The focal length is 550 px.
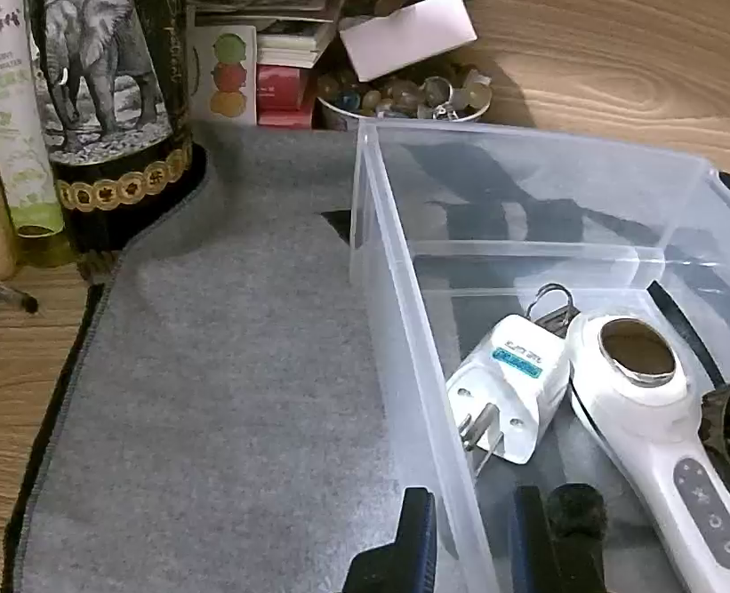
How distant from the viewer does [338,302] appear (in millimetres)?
233

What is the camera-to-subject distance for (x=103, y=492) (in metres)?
0.17

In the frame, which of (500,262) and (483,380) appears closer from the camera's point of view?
(483,380)

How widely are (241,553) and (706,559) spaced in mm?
146

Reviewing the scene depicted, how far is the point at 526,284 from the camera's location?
246 millimetres

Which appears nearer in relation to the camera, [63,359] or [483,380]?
[483,380]

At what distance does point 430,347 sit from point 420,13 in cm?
23.7

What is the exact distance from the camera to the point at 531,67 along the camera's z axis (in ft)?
1.20

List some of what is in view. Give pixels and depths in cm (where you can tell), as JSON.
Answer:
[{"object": "white plug adapter", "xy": [505, 388], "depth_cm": 15.8}, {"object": "elephant label", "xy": [105, 24], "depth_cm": 16.7}, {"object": "clear plastic bin", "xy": [696, 184]}, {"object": "grey mat", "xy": [225, 362], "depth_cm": 20.8}, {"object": "green spray bottle", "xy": [7, 60]}]

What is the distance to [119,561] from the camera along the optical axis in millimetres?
147

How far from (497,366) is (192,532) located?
110mm

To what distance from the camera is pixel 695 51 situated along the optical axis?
0.34 meters

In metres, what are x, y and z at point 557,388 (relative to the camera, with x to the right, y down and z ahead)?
(0.061, 0.029, 0.166)

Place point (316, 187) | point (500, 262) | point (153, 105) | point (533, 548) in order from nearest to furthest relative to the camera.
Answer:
1. point (533, 548)
2. point (153, 105)
3. point (500, 262)
4. point (316, 187)

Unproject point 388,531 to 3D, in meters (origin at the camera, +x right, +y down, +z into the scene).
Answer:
(0.005, 0.073, 0.160)

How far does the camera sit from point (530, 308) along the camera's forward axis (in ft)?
0.77

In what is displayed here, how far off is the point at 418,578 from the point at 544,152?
0.18m

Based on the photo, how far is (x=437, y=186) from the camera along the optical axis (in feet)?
0.71
